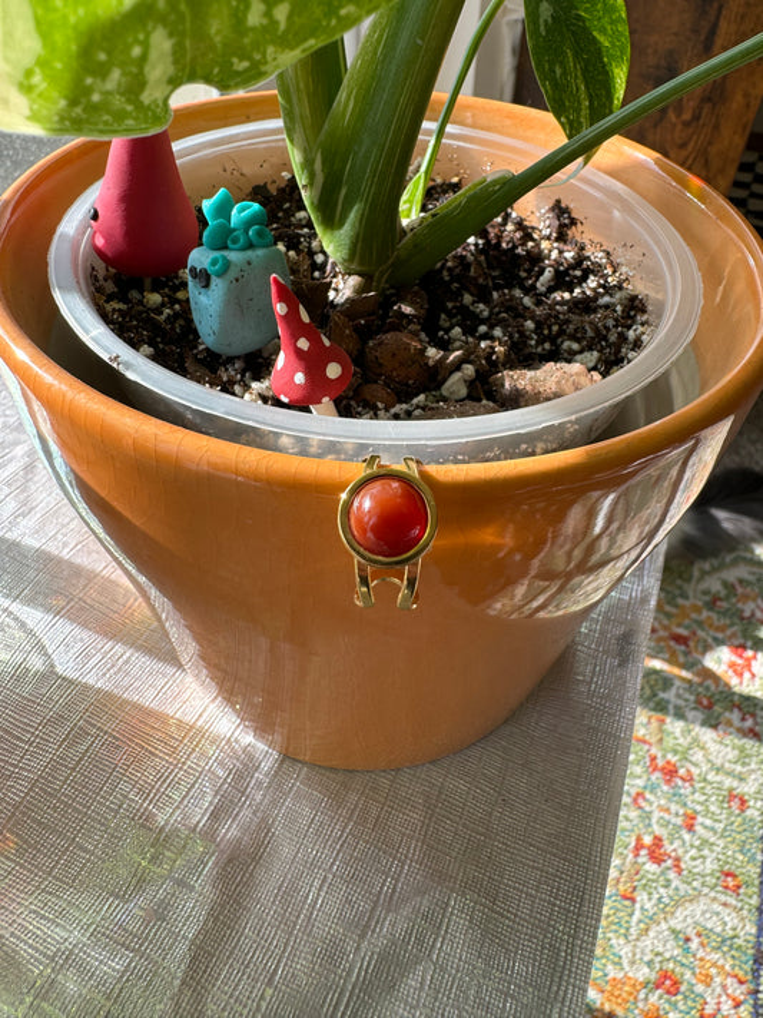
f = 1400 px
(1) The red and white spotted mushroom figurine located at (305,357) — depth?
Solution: approx. 10.5 inches
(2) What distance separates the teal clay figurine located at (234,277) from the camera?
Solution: approx. 11.4 inches
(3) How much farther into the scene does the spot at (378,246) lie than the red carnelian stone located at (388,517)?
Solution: approx. 2.8 inches
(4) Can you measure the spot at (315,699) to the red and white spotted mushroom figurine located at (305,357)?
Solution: approx. 3.1 inches
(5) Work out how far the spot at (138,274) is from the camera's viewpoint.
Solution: approx. 12.5 inches
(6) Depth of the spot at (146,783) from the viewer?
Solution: approx. 12.7 inches
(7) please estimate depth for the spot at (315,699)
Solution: approx. 12.0 inches
